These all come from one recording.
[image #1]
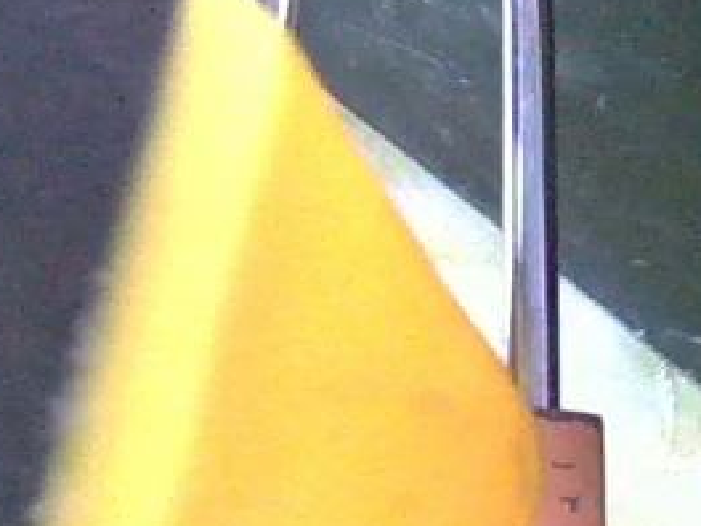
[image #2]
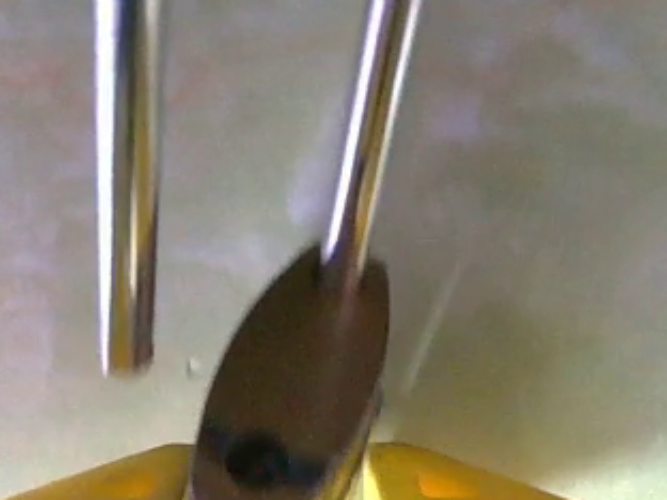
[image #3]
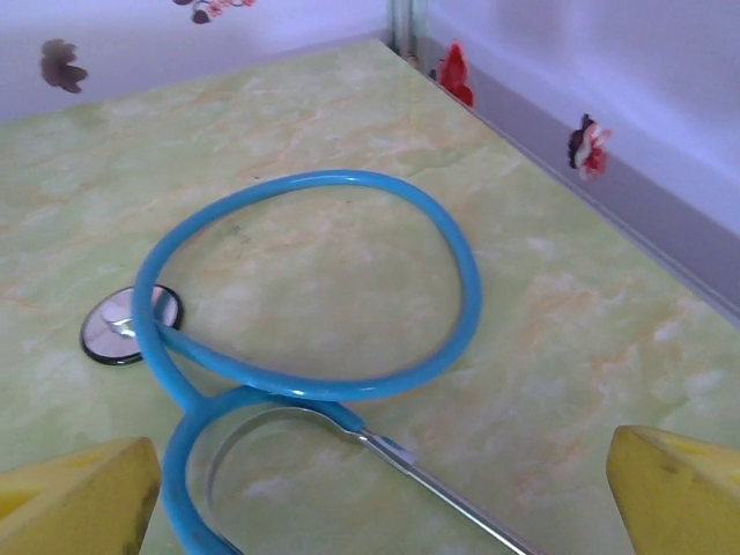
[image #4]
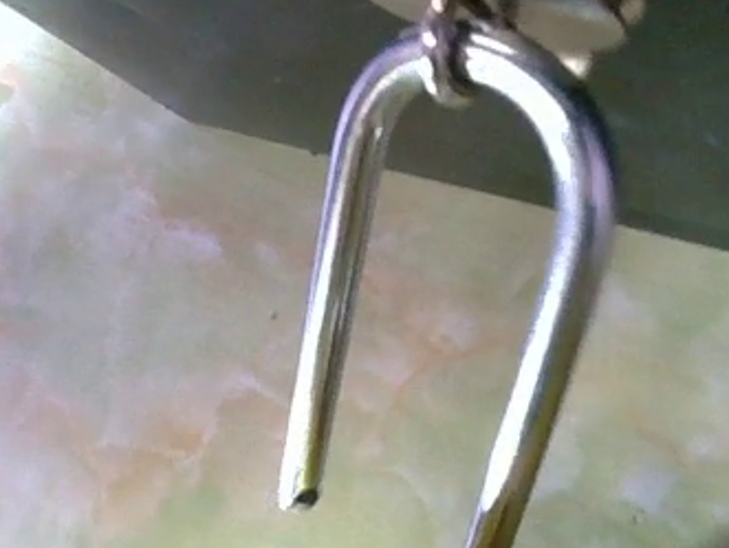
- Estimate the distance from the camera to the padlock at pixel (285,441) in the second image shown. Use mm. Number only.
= 77
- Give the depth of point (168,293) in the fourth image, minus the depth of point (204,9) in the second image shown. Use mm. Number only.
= 67
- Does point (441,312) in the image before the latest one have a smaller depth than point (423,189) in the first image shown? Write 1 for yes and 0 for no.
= 0
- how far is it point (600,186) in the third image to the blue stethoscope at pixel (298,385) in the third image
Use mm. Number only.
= 271
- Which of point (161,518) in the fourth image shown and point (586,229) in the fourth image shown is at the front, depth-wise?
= point (586,229) in the fourth image shown
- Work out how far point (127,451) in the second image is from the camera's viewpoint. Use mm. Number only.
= 102
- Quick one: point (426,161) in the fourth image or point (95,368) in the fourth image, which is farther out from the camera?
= point (95,368) in the fourth image
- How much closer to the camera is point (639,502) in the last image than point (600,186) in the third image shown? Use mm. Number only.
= 229
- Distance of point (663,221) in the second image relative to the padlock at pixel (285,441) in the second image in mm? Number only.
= 46
